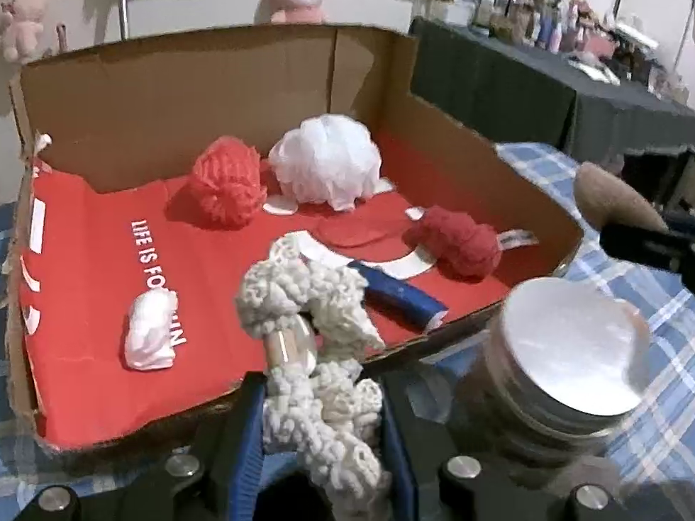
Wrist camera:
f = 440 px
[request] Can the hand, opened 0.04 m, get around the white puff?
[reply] no
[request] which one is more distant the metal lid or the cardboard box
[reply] the cardboard box
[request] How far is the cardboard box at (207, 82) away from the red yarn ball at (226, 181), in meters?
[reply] about 0.103 m
